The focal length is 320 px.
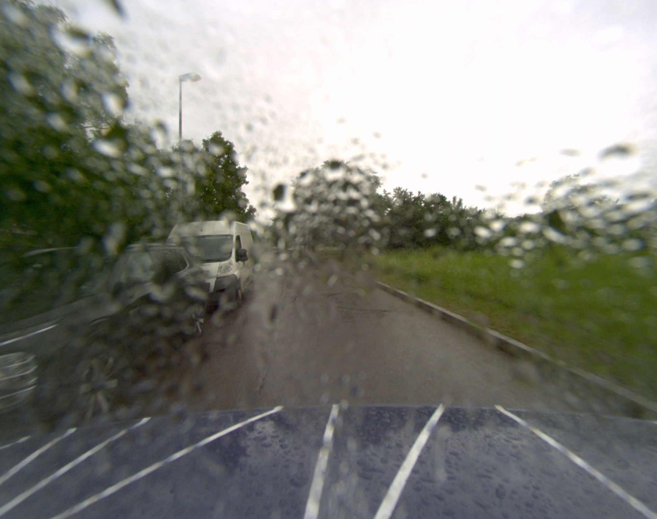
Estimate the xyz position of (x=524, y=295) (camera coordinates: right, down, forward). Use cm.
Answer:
(435, 78, 692)

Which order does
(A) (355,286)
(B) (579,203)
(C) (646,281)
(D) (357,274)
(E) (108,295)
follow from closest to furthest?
(E) (108,295) < (C) (646,281) < (A) (355,286) < (D) (357,274) < (B) (579,203)

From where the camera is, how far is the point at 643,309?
17.6 feet

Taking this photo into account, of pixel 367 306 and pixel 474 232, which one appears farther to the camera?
pixel 474 232

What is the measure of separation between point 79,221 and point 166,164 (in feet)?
6.61

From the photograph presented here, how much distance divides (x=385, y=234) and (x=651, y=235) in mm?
19423

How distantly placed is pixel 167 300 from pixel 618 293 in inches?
337

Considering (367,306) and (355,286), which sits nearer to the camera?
(367,306)

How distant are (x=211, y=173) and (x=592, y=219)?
27974 millimetres

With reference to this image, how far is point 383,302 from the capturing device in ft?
30.6

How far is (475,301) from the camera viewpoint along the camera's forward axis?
24.1 ft

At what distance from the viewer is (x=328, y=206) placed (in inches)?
922

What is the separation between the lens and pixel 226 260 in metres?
8.57

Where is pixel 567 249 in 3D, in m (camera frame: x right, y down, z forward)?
(19.02, -0.76, 24.52)

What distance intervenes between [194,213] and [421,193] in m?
33.4

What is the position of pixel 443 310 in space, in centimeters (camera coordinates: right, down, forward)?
(259, 114, 706)

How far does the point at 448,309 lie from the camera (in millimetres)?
7193

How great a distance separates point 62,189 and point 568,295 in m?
9.66

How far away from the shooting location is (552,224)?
27.0 m

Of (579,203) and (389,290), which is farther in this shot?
(579,203)

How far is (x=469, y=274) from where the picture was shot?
972 centimetres

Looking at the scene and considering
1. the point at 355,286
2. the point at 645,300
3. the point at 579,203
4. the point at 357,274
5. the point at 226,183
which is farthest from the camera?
the point at 579,203

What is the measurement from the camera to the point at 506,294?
23.0 feet
